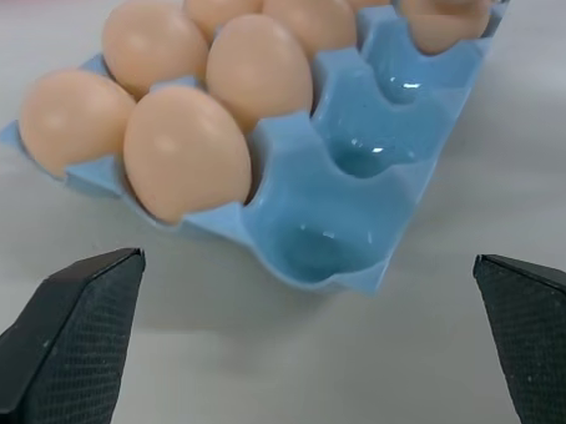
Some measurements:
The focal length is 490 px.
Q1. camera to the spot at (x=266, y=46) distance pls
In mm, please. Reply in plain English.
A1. I'd say 160 mm.

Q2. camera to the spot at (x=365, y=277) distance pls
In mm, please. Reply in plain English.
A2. I'd say 112 mm.

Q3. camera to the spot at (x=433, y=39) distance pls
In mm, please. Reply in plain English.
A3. I'd say 201 mm.

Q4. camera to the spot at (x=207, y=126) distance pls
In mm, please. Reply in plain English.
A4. I'd say 134 mm.

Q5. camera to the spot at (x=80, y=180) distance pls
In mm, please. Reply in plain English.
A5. I'd say 142 mm.

